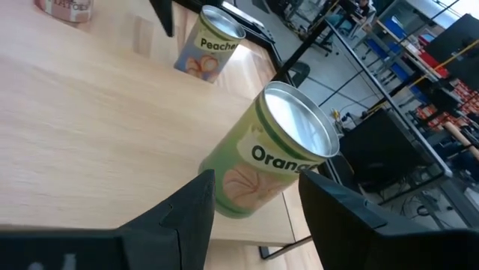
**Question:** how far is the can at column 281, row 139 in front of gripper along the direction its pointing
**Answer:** 44 mm from the fingertips.

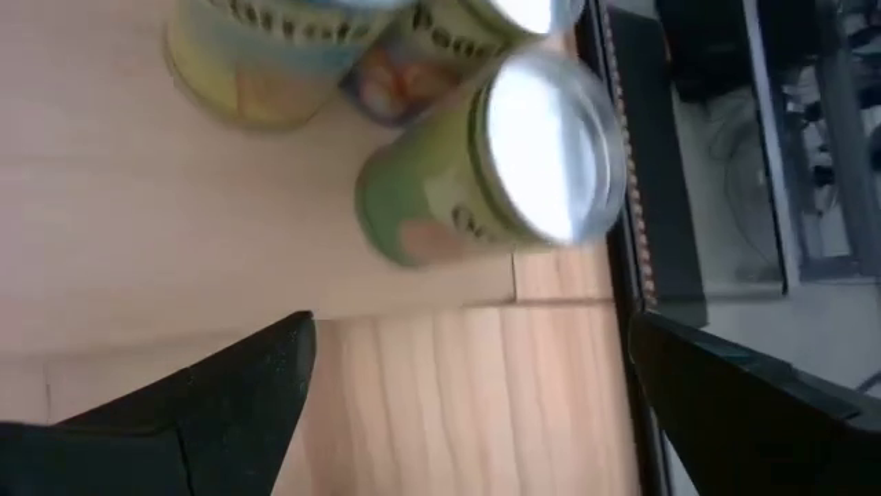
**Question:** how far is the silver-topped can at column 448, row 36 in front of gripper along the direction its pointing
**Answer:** 81 mm from the fingertips.

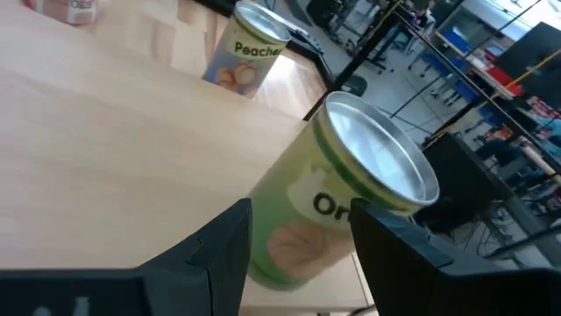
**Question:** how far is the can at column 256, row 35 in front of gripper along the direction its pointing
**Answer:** 216 mm from the fingertips.

